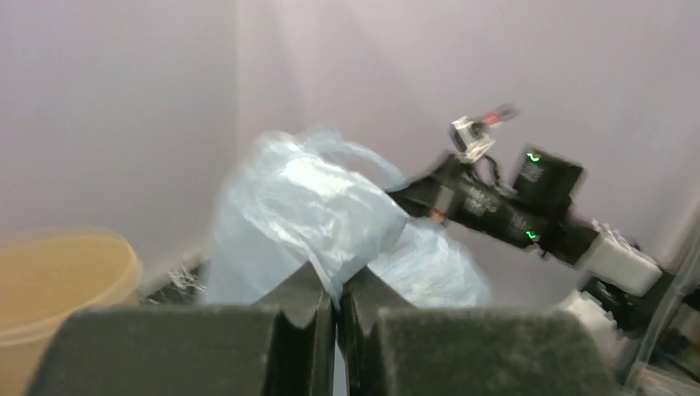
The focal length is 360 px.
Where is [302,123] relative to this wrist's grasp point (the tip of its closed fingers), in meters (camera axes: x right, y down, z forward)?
(-0.102, -0.217, 0.758)

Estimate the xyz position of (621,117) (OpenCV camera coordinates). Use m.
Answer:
(0.478, -0.145, 0.605)

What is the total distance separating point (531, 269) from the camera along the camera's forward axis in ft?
2.570

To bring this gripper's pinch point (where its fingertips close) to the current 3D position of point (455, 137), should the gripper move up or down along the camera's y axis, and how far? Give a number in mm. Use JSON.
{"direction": "up", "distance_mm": 99}

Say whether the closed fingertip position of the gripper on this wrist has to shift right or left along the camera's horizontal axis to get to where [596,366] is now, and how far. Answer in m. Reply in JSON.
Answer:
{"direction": "right", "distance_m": 0.024}

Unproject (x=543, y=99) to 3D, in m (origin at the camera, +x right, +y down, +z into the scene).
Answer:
(0.367, -0.188, 0.650)

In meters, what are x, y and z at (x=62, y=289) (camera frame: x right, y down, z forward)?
(-0.488, 0.153, 0.611)

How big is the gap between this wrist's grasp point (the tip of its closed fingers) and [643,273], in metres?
0.532

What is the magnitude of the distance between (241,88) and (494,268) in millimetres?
787

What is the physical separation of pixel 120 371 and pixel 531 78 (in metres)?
0.756

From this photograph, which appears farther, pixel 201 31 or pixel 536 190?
pixel 201 31

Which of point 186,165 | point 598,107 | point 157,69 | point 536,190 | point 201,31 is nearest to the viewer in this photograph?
point 536,190

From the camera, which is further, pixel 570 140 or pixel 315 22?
pixel 315 22

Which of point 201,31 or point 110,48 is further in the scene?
point 201,31

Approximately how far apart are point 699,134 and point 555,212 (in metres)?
0.387

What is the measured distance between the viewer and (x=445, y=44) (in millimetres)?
693

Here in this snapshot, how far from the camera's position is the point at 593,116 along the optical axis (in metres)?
0.624

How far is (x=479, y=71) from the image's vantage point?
26.90 inches

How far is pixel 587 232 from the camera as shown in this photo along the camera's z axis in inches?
16.55

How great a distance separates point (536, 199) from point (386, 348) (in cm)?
42.3

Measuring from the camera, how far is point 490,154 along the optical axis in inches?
28.54

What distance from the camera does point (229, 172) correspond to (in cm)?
106.1

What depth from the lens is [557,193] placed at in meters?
0.393

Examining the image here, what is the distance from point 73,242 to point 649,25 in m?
0.993

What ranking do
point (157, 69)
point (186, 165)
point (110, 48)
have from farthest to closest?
point (186, 165)
point (157, 69)
point (110, 48)

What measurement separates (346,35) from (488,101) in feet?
1.095

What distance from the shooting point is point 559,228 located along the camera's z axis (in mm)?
417
